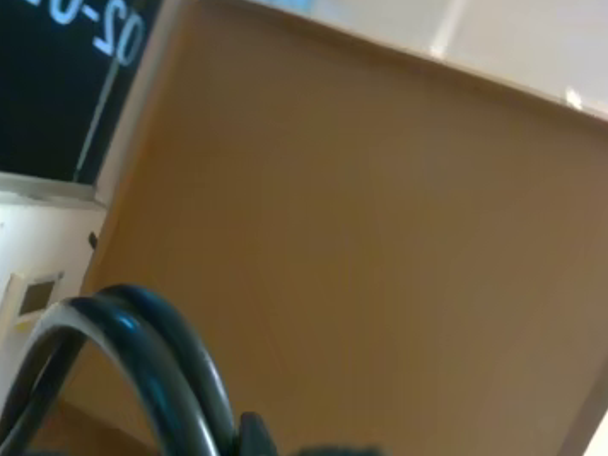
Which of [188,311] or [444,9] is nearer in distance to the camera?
[188,311]

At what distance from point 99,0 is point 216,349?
60.5 cm

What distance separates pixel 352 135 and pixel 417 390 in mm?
429

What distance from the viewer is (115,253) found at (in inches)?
39.68

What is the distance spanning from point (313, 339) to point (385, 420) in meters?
0.177

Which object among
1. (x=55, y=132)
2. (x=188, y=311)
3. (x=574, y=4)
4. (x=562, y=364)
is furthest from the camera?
(x=574, y=4)

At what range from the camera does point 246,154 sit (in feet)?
3.180

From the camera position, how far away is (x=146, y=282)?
0.998m

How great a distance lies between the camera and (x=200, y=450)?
0.073 metres

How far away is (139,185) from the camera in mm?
1003

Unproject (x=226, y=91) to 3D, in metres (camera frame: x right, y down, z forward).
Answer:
(-0.139, -0.240, 0.975)

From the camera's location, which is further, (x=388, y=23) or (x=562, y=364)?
(x=388, y=23)

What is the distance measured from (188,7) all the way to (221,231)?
0.408m

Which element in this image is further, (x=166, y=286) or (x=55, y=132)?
(x=166, y=286)

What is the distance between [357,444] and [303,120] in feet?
1.809

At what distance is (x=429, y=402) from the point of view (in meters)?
0.920

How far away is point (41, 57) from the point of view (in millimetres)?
733

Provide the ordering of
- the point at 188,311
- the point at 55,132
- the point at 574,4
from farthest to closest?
1. the point at 574,4
2. the point at 188,311
3. the point at 55,132

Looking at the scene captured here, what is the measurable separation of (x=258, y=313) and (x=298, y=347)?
0.089 metres

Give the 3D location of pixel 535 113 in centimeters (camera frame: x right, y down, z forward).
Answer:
(34.4, -17.2, 89.1)

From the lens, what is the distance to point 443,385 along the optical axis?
3.009 ft

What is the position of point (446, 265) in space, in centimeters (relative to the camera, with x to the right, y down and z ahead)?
(22.2, 6.1, 91.8)

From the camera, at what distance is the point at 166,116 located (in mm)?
996
